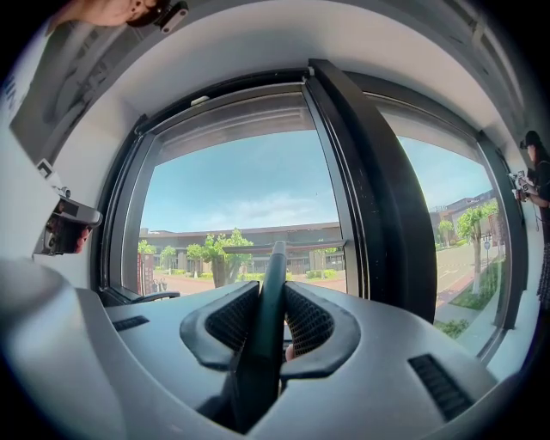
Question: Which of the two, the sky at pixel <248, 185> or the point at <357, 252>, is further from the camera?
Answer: the sky at pixel <248, 185>

